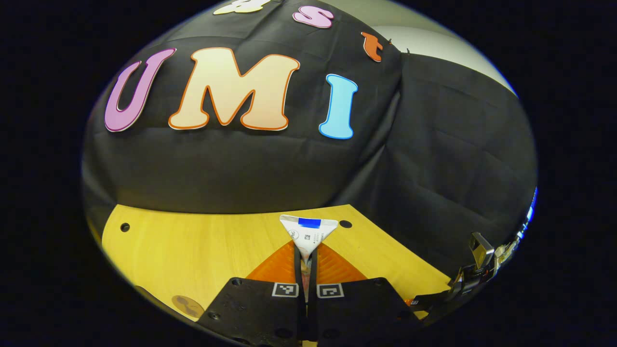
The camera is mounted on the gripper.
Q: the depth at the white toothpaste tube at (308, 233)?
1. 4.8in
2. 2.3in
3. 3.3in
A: 1
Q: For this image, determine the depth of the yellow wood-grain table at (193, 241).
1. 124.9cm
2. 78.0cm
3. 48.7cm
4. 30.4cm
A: 4
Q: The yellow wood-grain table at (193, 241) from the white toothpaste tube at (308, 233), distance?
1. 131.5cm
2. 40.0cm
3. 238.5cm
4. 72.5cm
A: 2
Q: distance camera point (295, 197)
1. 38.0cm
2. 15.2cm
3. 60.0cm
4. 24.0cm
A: 3
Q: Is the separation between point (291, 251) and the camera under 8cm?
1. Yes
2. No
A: 2
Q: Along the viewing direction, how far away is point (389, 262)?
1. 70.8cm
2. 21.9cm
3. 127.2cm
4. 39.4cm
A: 4
